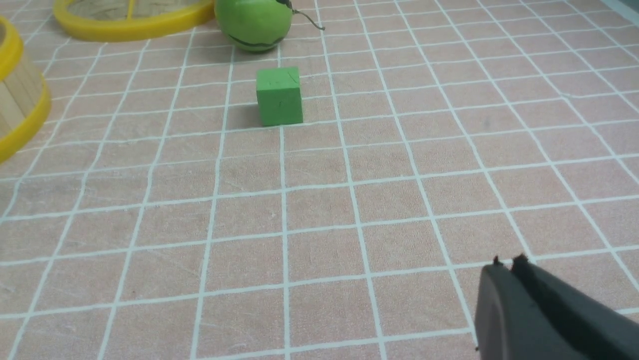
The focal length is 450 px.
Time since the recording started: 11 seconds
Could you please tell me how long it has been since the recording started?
It has been 11 seconds since the recording started.

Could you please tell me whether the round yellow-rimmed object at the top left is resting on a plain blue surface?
No, the surface is pinkish-brown with pale grid lines.

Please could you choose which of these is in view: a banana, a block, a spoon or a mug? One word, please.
Block

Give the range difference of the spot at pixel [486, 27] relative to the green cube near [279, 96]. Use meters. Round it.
About 0.12 meters further away.

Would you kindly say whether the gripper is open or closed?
I'm afraid I can't tell for certain, as only a dark part of what may be the gripper is visible at the lower right.

